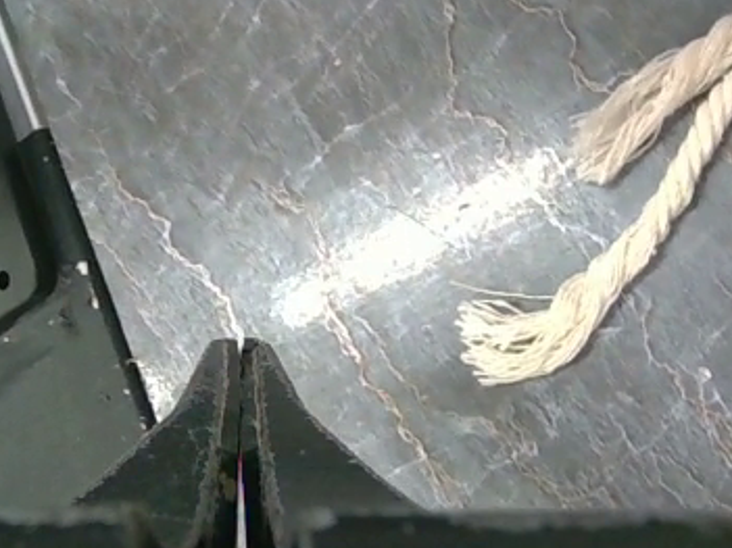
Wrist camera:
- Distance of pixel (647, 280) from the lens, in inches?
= 7.1
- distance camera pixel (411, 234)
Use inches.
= 7.9
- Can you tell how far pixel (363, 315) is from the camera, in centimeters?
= 20.6
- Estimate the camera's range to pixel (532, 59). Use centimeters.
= 19.1
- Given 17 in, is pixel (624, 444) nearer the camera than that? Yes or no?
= Yes
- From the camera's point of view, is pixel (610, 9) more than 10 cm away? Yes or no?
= Yes
